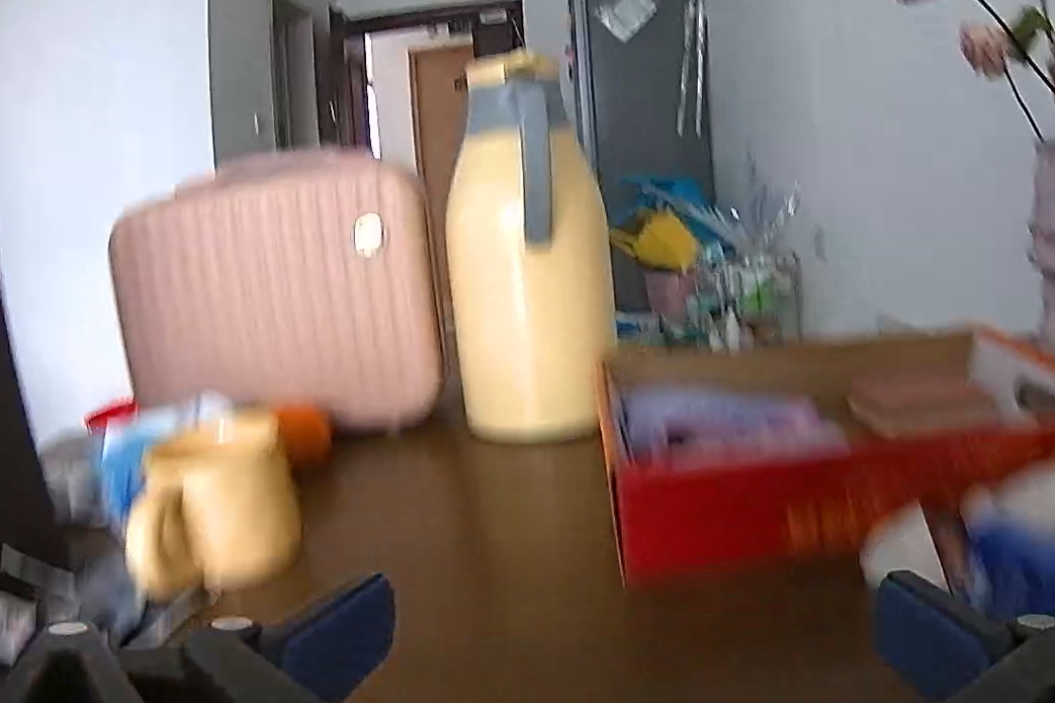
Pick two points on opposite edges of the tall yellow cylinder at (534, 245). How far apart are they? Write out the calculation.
True size ≈ 13.2 cm
Endpoints: (448, 253), (607, 240)
Size in the image = sqrt((607 - 448)^2 + (253 - 240)^2) = 160 px
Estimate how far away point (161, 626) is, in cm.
34.7
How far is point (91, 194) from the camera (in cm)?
234.2
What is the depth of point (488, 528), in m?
0.467
